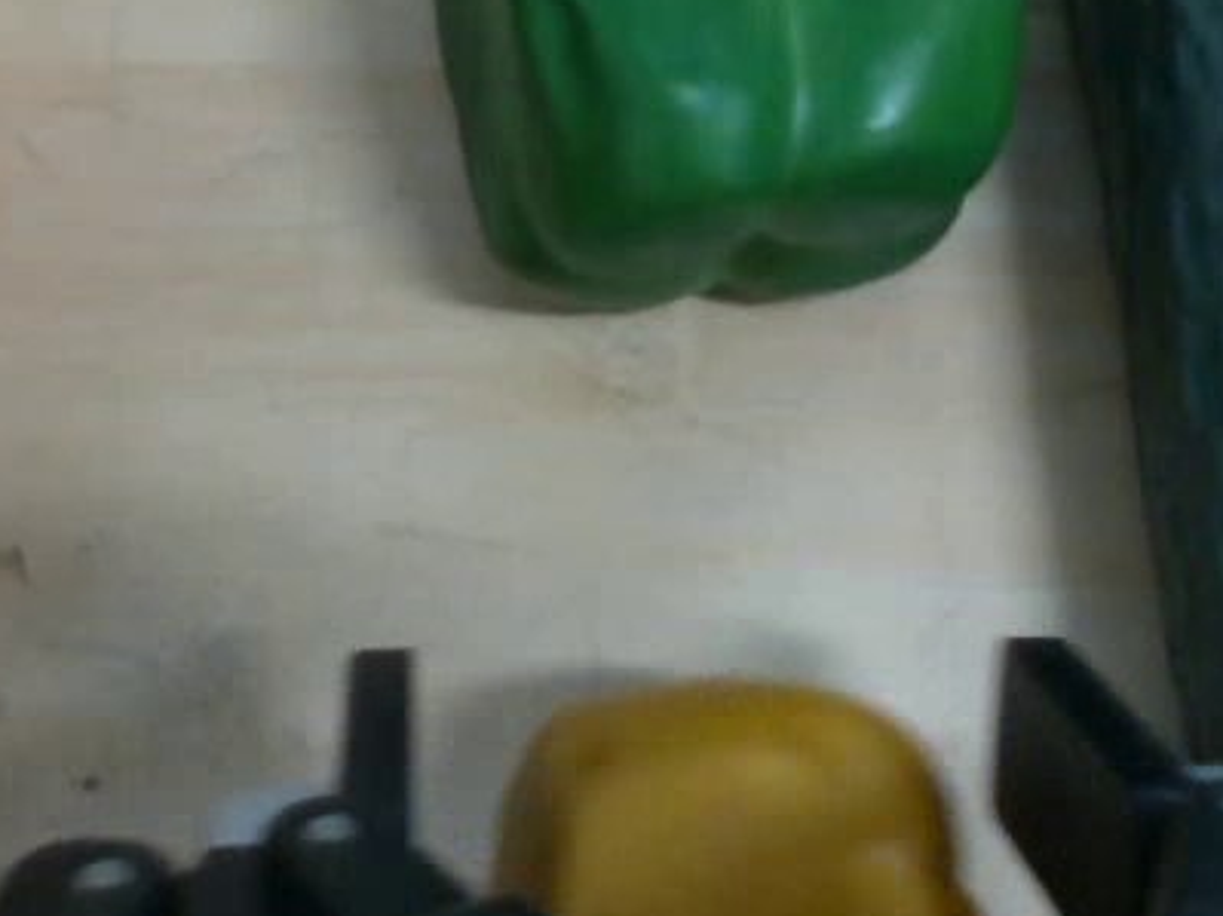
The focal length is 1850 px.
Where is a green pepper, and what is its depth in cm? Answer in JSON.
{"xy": [743, 35], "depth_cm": 20.4}
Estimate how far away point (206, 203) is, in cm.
25.5
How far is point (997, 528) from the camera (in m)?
0.246
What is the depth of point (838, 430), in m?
0.249
